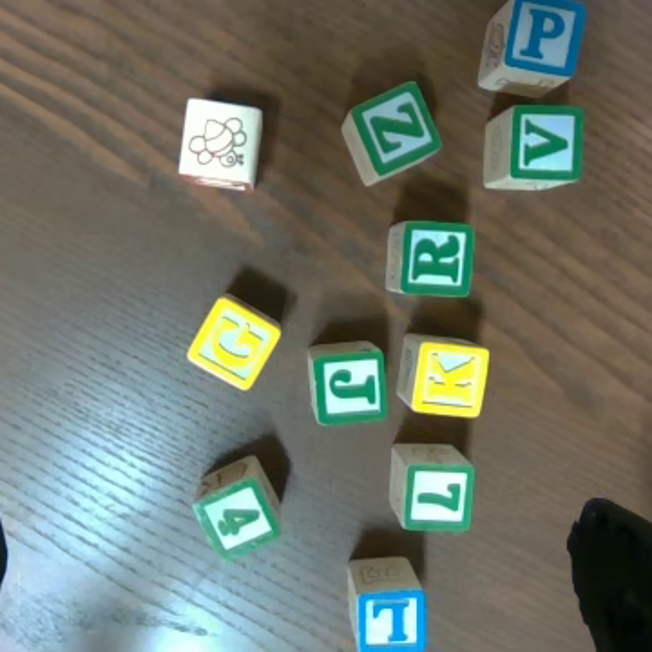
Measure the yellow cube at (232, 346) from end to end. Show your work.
Real size ≈ 3.2 cm
Edges: (215, 376), (253, 310)
Apparent size = √((253 − 215)² + (376 − 310)²) = 76 px
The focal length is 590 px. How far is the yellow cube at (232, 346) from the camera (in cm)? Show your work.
Distance from the camera = focal length × real size / apparent size = 590 × 3.2 / 76 = 24.8 cm
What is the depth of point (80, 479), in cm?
27.9
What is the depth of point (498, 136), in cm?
25.3
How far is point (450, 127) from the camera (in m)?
0.268
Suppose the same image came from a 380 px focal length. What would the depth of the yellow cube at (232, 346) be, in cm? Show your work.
Distance from the camera = focal length × real size / apparent size = 380 × 3.2 / 76 = 16.0 cm
